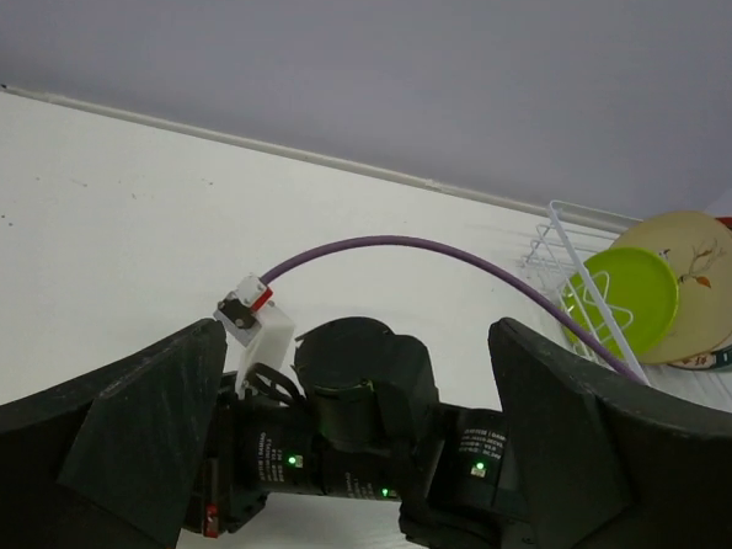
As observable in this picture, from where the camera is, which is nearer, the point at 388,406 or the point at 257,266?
the point at 388,406

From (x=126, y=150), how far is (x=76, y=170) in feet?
0.213

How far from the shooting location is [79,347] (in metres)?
0.417

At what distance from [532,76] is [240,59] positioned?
0.399m

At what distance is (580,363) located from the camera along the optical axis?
0.103 metres

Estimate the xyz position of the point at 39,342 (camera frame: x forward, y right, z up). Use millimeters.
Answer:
(408, -275, -57)

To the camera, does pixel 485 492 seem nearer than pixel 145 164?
Yes

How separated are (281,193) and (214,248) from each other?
13.5cm

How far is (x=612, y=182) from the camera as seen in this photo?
843mm

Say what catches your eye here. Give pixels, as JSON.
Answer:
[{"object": "dish rack", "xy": [570, 252]}]

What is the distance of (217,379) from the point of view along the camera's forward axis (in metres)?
0.145

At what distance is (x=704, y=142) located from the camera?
2.595 feet

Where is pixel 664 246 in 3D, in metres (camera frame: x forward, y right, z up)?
(0.623, 0.396, 0.037)

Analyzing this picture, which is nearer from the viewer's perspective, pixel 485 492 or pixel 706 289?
pixel 485 492

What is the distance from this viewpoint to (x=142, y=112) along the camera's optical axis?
2.145 feet

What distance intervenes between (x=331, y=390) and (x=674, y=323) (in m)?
0.529

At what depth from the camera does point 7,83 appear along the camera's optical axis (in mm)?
607

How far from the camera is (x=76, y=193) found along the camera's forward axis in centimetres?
51.7
